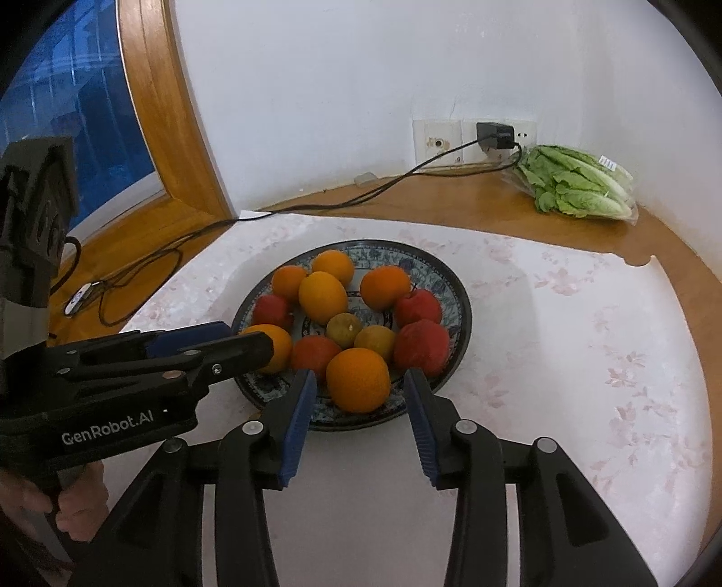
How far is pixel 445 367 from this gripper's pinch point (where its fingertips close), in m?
0.05

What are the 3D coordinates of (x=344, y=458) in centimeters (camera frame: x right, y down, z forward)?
(-0.9, 8.5, 13.7)

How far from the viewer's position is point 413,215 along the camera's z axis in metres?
0.33

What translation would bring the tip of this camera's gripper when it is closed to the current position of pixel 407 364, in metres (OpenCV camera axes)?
(0.024, -0.005, 0.014)

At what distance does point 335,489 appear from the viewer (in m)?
0.12

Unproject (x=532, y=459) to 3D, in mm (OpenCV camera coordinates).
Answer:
(51, 46, 62)

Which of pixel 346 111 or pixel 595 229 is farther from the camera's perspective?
pixel 346 111

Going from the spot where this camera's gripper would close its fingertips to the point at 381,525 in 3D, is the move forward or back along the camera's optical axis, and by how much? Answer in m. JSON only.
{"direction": "back", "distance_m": 0.022}

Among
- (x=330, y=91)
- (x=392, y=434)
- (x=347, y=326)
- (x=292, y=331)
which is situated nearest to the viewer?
(x=392, y=434)

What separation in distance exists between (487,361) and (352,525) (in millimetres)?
127

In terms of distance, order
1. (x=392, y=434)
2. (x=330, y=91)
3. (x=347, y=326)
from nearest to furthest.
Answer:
(x=392, y=434), (x=347, y=326), (x=330, y=91)

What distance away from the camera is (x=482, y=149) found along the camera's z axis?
0.41 m

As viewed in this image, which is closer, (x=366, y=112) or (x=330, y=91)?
(x=330, y=91)

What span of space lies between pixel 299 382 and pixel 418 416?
0.05 metres

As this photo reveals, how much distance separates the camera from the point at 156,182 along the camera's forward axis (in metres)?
0.42

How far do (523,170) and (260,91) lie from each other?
39.9cm

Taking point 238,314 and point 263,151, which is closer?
point 238,314

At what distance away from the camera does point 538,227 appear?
0.27m

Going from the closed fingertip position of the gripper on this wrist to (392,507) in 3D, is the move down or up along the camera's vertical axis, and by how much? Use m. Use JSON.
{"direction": "down", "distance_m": 0.066}

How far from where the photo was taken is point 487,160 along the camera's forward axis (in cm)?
42.9

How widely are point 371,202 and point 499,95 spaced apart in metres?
0.33

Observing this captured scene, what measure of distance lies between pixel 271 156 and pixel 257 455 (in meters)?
0.44

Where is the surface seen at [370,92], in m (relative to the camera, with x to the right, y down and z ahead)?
(0.015, -0.327, 0.340)

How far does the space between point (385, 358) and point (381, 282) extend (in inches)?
2.14

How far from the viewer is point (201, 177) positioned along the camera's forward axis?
1.187 ft

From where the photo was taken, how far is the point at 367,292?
0.19 metres

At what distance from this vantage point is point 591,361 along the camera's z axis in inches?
5.58
